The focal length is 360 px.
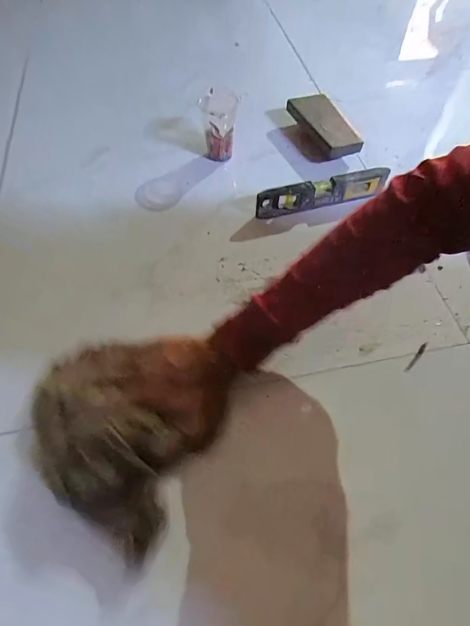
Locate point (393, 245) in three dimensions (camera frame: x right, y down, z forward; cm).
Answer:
(13.5, -5.8, 30.4)

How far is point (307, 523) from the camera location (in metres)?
0.34

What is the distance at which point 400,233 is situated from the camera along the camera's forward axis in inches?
11.71

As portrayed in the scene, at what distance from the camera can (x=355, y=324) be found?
44.4 centimetres

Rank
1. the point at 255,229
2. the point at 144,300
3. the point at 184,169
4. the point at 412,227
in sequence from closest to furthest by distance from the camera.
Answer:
1. the point at 412,227
2. the point at 144,300
3. the point at 255,229
4. the point at 184,169

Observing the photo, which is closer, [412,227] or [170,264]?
[412,227]

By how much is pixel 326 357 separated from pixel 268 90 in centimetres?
99.8

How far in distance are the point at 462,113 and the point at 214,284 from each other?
85.7cm

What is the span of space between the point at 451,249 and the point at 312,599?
1.079 ft

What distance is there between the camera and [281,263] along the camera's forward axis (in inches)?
19.60

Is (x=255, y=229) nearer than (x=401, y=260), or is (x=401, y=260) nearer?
(x=401, y=260)

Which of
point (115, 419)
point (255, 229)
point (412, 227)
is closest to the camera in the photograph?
point (412, 227)

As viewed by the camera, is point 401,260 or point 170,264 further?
point 170,264

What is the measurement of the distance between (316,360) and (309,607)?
23.0 cm

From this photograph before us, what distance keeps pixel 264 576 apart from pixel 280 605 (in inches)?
0.96

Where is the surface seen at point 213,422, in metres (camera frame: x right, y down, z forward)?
(-0.022, 0.109, 0.356)

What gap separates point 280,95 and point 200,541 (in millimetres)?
1126

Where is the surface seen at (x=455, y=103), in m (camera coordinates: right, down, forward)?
(0.535, -0.507, 0.863)

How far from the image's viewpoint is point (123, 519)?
0.32 m

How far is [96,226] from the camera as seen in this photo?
1.678ft

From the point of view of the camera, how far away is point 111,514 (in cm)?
31.9

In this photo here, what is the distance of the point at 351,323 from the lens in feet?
1.46

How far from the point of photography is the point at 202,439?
0.35 meters
